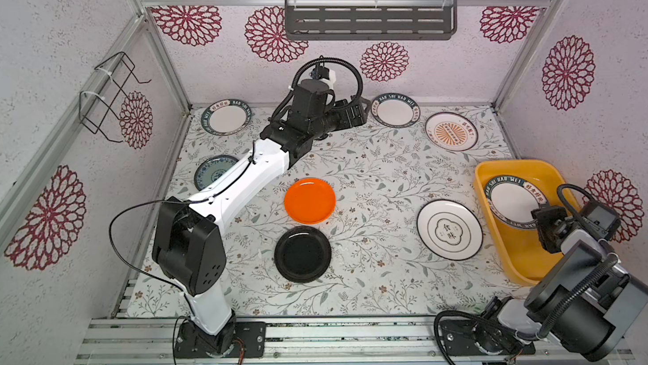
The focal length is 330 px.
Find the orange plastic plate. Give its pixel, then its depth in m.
(308, 200), 0.989 m
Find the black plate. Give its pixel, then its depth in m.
(303, 254), 0.876 m
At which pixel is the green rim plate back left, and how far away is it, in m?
(221, 117), 1.206 m
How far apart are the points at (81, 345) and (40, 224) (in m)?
0.319
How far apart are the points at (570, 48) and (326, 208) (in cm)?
82.4
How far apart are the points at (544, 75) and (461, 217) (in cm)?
53.0
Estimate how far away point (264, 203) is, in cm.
98.8
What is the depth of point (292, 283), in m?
0.833
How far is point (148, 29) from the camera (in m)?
0.998
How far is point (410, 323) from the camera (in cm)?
78.6
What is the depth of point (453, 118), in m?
1.190
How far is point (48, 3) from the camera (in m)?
0.666
